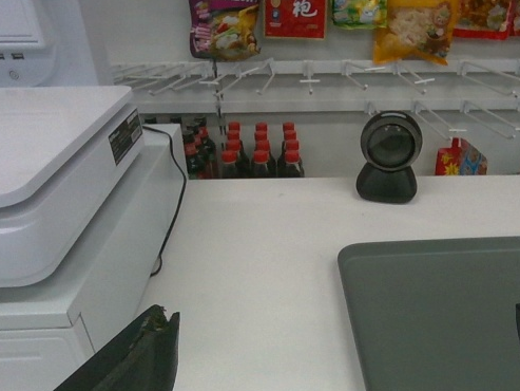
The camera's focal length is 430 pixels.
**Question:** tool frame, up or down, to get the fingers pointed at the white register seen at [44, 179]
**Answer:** down

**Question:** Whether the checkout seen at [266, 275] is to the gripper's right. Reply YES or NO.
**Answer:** NO

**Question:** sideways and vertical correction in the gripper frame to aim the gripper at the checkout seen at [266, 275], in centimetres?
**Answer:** left: 5.4 / down: 24.7

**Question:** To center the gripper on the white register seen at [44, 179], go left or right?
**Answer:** left

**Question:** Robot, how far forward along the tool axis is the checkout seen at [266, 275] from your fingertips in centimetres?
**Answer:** 32.9

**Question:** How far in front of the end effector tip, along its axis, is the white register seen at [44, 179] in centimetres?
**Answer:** 20.0

